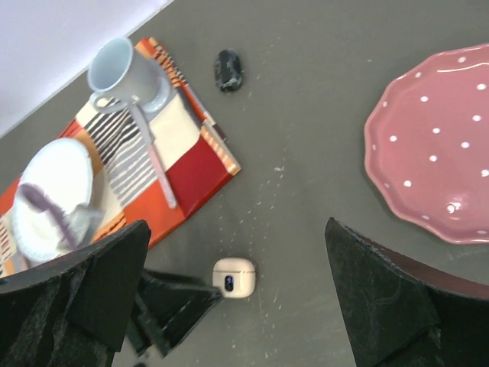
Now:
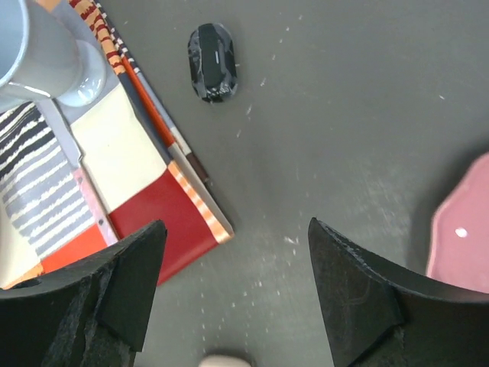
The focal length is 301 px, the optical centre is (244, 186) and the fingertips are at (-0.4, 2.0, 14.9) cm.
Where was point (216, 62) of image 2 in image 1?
[227, 67]
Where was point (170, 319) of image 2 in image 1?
[199, 238]
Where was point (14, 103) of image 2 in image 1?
[119, 108]
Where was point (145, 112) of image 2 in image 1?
[190, 106]
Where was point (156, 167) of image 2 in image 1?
[195, 138]
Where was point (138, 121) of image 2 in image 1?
[186, 112]
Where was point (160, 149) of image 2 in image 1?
[198, 126]
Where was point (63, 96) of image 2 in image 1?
[145, 106]
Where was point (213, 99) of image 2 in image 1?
[227, 89]
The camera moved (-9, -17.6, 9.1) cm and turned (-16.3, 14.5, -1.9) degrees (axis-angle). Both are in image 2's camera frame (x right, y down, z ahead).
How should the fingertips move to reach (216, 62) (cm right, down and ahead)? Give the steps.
Match in image 1: (227, 67)
Lens distortion: small
With the camera's turn undone = (227, 67) rotated by (16.3, -14.5, 1.9) degrees = (143, -61)
Disparity in y = -61 - 62 = -123 px
Pixels from centre = -61 - 186 = -247 px
Depth = (focal length * move down - pixels from centre * move ahead) / disparity = (301 * (-17.6) - (-247) * 9.1) / (-123) = (-5297.6 - (-2247.7)) / (-123) = -3049.9 / (-123) = 24.8 cm
Right of the camera = (x - centre x) * depth / focal length = (216 - 244) * 24.8 / 301 = -2.3 cm
Down from the camera = (y - centre y) * depth / focal length = (62 - 186) * 24.8 / 301 = -10.2 cm
From the fingertips = (right, down, depth) - fingertips = (-2.3, -10.2, 24.8) - (-0.4, 2.0, 14.9) = (-1.9, -12.2, 9.9) cm
Would the fingertips close on that exact spot? no
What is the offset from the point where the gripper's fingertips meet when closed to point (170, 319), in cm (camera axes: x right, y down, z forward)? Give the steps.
Match in image 1: (199, 238)
Lens distortion: small
With the camera's turn undone = (199, 238) rotated by (16.3, -14.5, 1.9) degrees = (116, 149)
Disparity in y = 149 - 319 = -170 px
Pixels from centre = 149 - 186 = -37 px
Depth = (focal length * move down - pixels from centre * move ahead) / disparity = (301 * (-17.6) - (-37) * 9.1) / (-170) = (-5297.6 - (-336.7)) / (-170) = -4960.9 / (-170) = 29.2 cm
Right of the camera ~ -7.3 cm
Down from the camera ~ 13.1 cm
From the fingertips = (right, down, depth) - fingertips = (-7.3, 13.1, 29.2) - (-0.4, 2.0, 14.9) = (-6.9, 11.1, 14.3) cm
Would the fingertips close on that exact spot? no
